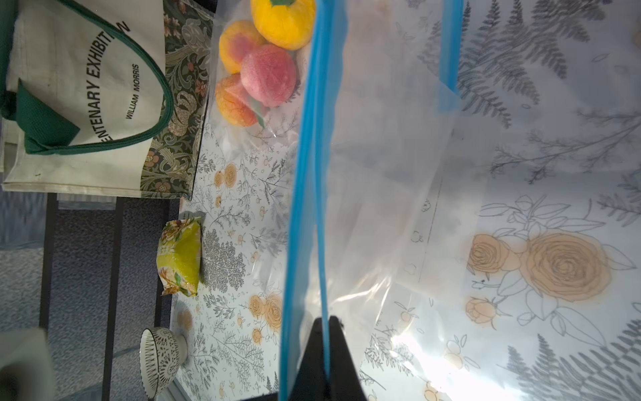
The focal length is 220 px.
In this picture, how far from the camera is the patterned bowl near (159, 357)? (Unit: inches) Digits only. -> 15.6
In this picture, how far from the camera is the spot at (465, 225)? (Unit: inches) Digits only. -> 6.9
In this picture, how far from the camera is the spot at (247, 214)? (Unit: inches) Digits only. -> 13.8
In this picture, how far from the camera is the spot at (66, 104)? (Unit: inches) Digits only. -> 11.5
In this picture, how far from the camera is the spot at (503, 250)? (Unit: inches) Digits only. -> 6.3
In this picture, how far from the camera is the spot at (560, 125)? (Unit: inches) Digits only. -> 5.8
